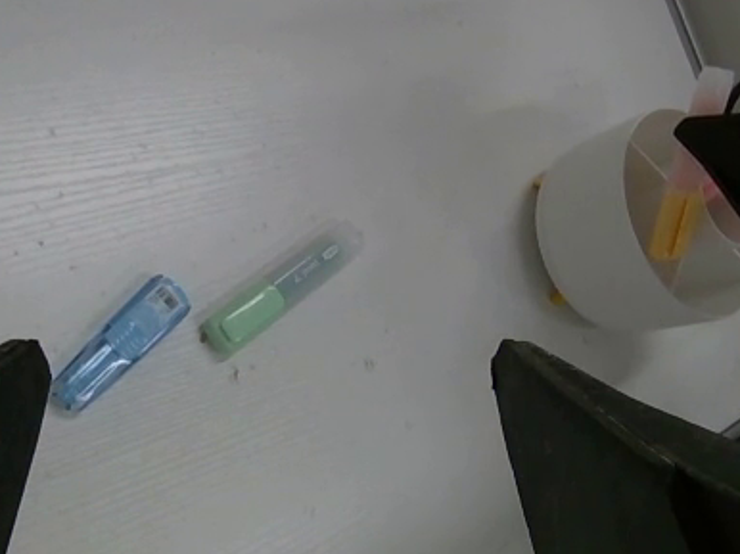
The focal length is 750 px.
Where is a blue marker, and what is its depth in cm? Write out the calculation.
Position in the image: (160, 305)
Edge pixels: (60, 405), (176, 288)
Size in pixels = sqrt((176 - 60)^2 + (405 - 288)^2) = 165 px
True size ≈ 8.2 cm
Depth = focal length * true size / size in pixels = 750 * 8.2 / 165 = 37.3 cm
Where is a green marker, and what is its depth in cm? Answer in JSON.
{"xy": [300, 273], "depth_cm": 44.4}
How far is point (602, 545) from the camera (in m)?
0.099
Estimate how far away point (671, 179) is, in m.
0.462
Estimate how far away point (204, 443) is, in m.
0.397
